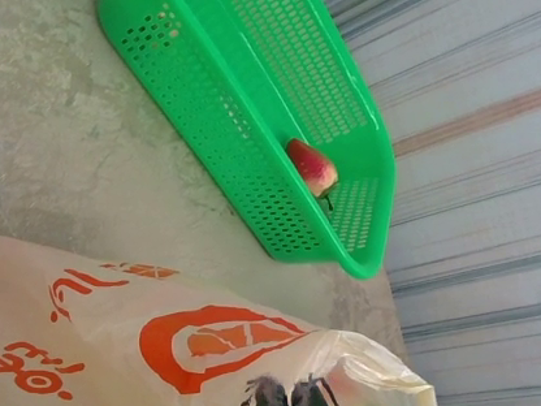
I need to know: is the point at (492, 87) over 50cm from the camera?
yes
